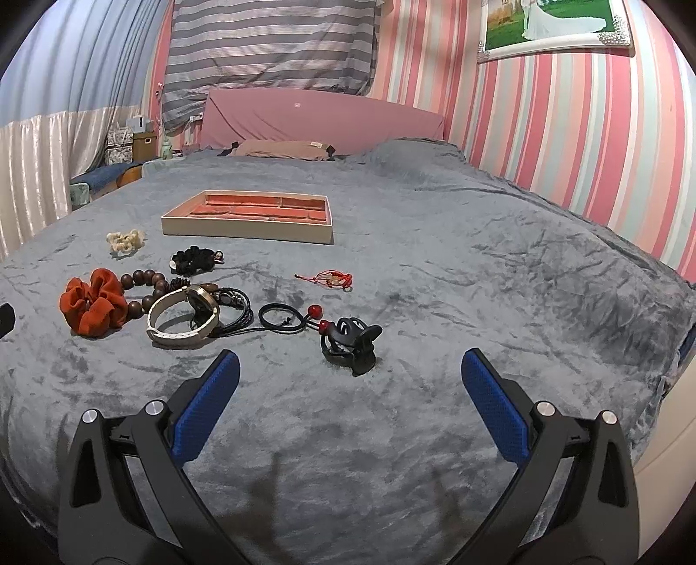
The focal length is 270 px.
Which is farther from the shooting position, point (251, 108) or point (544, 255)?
point (251, 108)

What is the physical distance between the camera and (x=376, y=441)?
175mm

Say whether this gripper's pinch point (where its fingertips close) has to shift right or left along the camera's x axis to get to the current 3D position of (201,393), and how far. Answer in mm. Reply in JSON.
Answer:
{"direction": "left", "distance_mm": 50}

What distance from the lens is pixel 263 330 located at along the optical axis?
26.4cm

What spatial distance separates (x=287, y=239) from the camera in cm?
45.9

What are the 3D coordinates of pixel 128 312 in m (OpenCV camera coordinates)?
(-0.246, 0.040, 0.227)

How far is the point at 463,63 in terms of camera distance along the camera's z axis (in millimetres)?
1563

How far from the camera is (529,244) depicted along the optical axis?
491mm

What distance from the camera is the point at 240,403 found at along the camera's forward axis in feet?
0.590

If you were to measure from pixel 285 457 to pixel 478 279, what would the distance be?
1.327ft

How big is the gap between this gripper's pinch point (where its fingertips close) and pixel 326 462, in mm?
95

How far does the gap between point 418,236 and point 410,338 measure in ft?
1.079

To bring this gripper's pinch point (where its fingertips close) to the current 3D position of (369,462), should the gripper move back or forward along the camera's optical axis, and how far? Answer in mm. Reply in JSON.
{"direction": "forward", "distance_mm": 29}

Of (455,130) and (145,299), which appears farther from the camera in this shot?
(455,130)

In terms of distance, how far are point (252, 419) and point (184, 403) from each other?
124mm

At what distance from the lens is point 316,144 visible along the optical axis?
183.7cm

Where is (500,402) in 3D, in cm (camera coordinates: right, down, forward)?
(5.1, 4.2, 7.3)

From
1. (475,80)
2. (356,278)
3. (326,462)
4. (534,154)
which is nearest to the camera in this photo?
(326,462)

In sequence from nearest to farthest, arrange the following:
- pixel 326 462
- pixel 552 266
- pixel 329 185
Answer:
pixel 326 462, pixel 552 266, pixel 329 185

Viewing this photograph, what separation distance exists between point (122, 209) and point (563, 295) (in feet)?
3.406

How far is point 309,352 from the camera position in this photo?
0.249m

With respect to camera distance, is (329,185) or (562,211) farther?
(329,185)

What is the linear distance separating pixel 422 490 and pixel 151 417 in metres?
0.177

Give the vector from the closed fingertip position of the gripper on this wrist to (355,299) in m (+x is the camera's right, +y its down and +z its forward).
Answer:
(0.008, -0.008, 0.212)

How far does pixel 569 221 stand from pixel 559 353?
45.0 centimetres

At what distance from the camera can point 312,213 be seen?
2.035 feet

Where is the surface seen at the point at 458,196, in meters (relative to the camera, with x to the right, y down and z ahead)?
(0.350, -0.255, 0.774)
